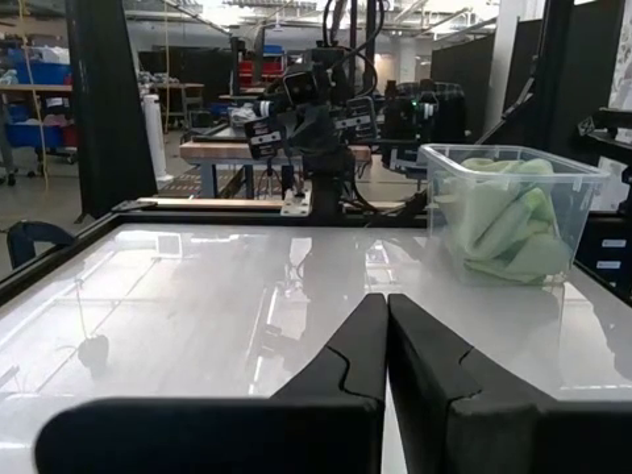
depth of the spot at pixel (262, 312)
It's roughly 19 in from the lens.

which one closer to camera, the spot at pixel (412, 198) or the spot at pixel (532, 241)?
Going with the spot at pixel (532, 241).

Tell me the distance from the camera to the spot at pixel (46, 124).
Approximately 194 in.

